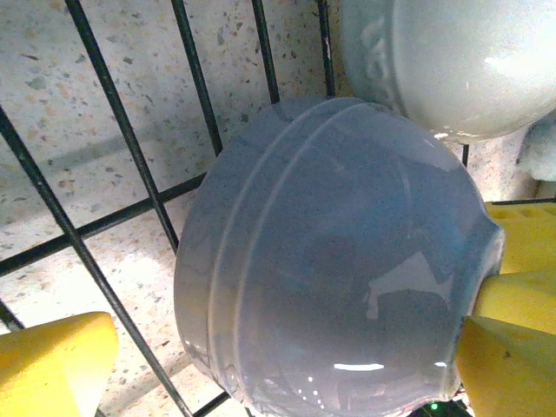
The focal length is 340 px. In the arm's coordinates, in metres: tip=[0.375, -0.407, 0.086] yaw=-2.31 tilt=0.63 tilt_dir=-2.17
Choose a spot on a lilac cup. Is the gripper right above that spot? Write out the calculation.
Lilac cup: at (330, 261)
Spot straight below the gripper: (282, 332)
Error right in the picture ≈ 0.008 m
Error up in the picture ≈ 0.024 m
Picture right, in the arm's axes = (cos(yaw), sin(yaw)) = (cos(-2.31), sin(-2.31)) = (-0.674, -0.739)
Picture up, in the arm's axes = (-sin(yaw), cos(yaw)) = (0.739, -0.674)
Move = error right × picture right + error up × picture up = 0.008 × (-0.674, -0.739) + 0.024 × (0.739, -0.674) = (0.012, -0.022) m
Target = tip + move = (0.375, -0.407) + (0.012, -0.022) = (0.387, -0.429) m
Distance to move = √(0.012² + (-0.022)²) = 0.025 m
Lined up (within 0.02 m)? 0.025 ≥ 0.02, so no
